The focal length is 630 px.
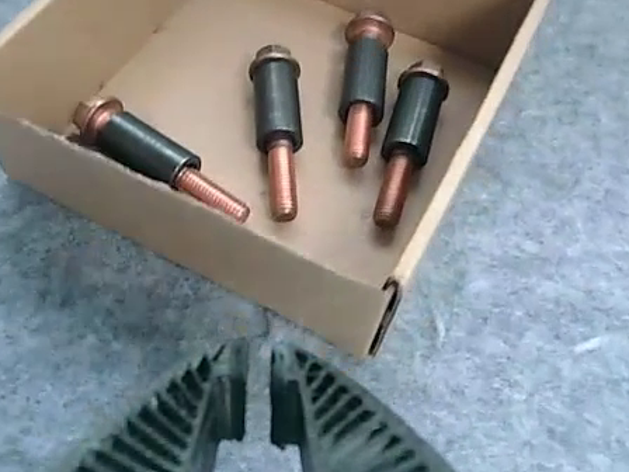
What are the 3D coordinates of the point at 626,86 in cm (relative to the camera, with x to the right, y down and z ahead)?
(13.8, -6.6, 28.5)

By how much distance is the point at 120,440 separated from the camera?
94mm

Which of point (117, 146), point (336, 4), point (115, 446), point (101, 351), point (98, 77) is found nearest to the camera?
point (115, 446)

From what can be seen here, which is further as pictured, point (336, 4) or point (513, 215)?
point (336, 4)

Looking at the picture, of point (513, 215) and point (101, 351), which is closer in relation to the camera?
point (101, 351)

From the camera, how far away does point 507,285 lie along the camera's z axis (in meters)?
0.227

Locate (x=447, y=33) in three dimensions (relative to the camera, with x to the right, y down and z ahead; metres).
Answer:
(0.058, -0.088, 0.278)

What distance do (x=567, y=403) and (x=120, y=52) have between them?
21.4cm

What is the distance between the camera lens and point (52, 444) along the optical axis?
0.185 m

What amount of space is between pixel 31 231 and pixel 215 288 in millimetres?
70

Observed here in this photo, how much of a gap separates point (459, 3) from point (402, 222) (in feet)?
0.326

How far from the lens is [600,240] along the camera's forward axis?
24.1cm

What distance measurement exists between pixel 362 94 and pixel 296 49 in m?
0.050

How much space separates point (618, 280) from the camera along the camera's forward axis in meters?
0.232

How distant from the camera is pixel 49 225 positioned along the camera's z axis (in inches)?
8.84

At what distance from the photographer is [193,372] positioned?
0.113 m

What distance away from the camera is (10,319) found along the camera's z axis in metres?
0.205

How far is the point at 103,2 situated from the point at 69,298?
113 millimetres

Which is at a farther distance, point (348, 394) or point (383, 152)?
point (383, 152)

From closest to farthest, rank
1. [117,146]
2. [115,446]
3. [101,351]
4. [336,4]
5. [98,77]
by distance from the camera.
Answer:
[115,446]
[101,351]
[117,146]
[98,77]
[336,4]

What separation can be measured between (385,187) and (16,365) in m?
0.138

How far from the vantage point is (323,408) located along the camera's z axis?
106 millimetres

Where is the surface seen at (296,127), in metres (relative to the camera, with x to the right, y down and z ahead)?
(-0.007, -0.041, 0.237)
